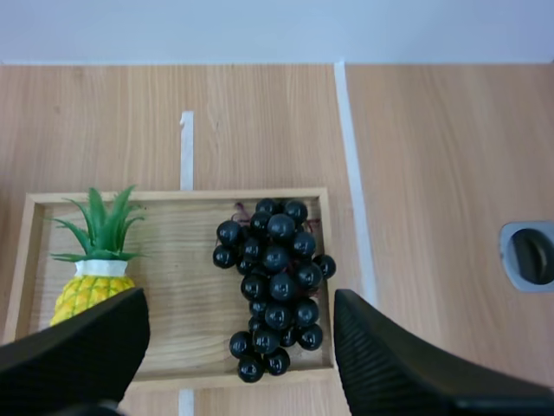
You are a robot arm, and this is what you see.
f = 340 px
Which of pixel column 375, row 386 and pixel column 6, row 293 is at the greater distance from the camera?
pixel column 6, row 293

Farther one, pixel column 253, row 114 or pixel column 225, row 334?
pixel column 253, row 114

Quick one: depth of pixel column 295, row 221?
27.3 cm

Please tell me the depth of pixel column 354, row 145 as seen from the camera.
34.6 cm

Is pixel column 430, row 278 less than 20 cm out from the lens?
no

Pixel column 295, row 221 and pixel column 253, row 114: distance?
13.7 cm

